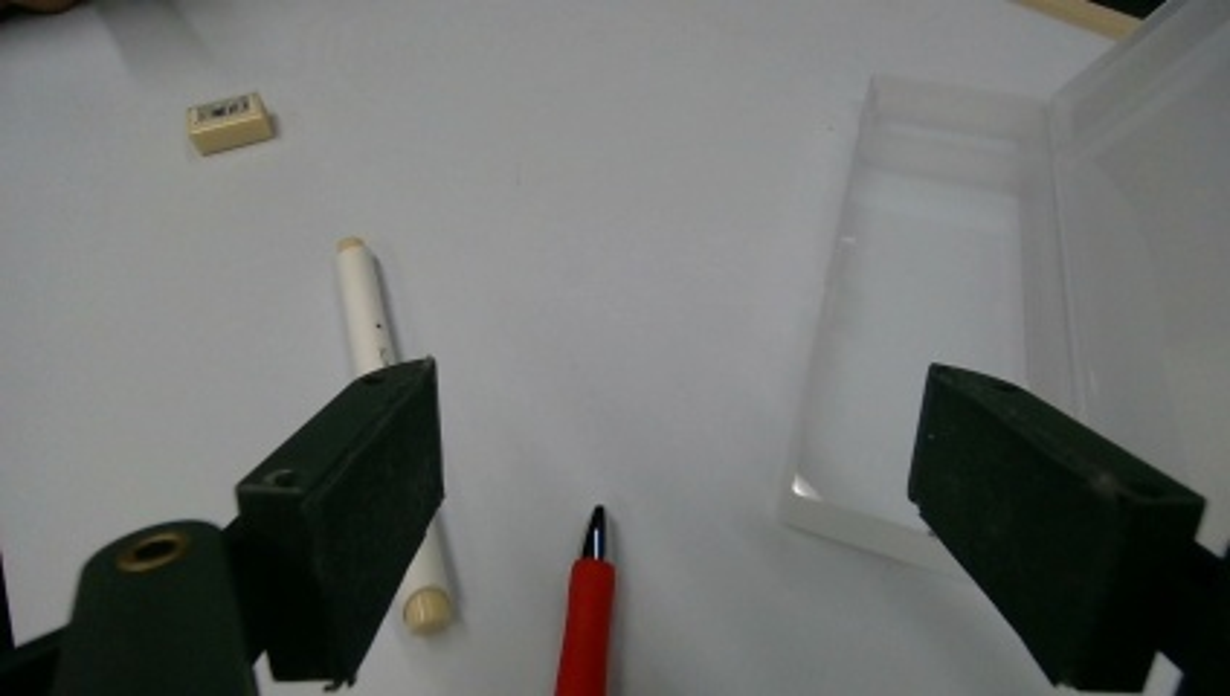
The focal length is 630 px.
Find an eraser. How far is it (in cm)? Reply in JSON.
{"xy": [227, 123], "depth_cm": 28.1}
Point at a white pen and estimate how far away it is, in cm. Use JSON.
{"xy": [424, 598], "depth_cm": 15.5}
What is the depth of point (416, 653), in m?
0.156
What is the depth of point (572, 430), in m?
0.194
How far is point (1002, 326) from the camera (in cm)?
21.4
